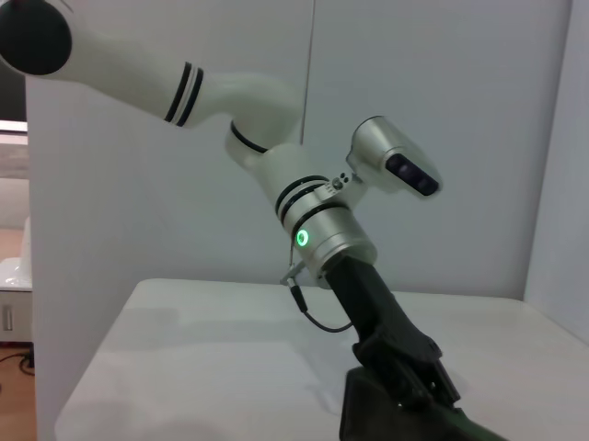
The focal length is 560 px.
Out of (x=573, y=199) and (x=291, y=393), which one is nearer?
(x=291, y=393)

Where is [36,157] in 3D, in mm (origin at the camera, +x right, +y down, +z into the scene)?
(-375, -93, 797)

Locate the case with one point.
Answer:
(392, 418)

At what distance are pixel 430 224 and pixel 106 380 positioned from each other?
0.535 meters

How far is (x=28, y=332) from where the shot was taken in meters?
2.063

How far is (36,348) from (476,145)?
2.458 ft

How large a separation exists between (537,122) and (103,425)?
2.370 ft

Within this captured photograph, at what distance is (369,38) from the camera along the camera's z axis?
78.4cm

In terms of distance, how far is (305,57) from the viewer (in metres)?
0.782

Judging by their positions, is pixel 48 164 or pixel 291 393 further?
pixel 48 164

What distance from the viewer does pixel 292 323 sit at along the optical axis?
71.3 centimetres

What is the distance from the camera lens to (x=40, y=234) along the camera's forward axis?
83.0 cm

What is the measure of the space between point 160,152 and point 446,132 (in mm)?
422

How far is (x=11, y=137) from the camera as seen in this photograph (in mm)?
5499

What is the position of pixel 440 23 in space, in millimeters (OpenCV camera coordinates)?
(196, -281, 789)

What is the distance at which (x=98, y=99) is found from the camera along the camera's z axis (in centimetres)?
77.5

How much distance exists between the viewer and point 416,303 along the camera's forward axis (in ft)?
2.736
